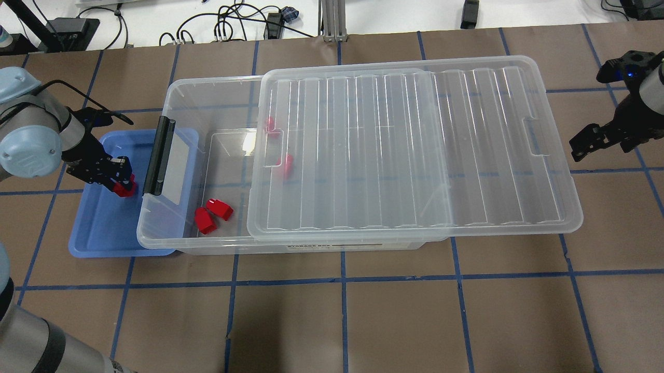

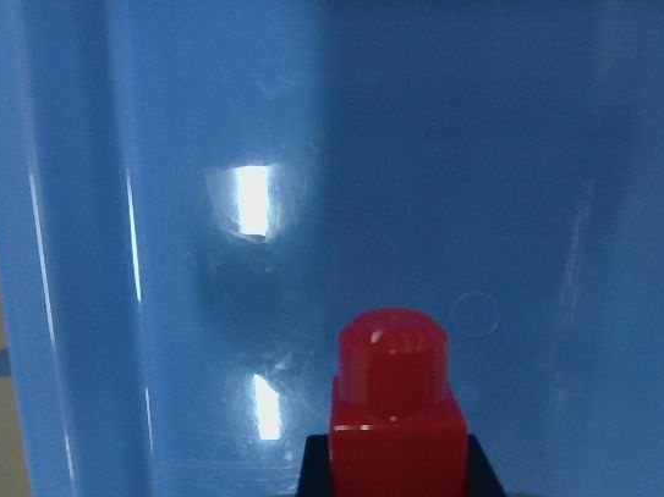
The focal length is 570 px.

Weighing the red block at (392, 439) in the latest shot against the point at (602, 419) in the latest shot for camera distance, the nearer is the red block at (392, 439) in the latest shot.
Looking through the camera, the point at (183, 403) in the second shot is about 188mm away.
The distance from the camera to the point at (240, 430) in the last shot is 191mm.
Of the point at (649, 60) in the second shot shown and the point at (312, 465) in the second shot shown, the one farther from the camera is the point at (649, 60) in the second shot shown.
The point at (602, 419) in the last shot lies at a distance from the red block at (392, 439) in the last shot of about 106mm.
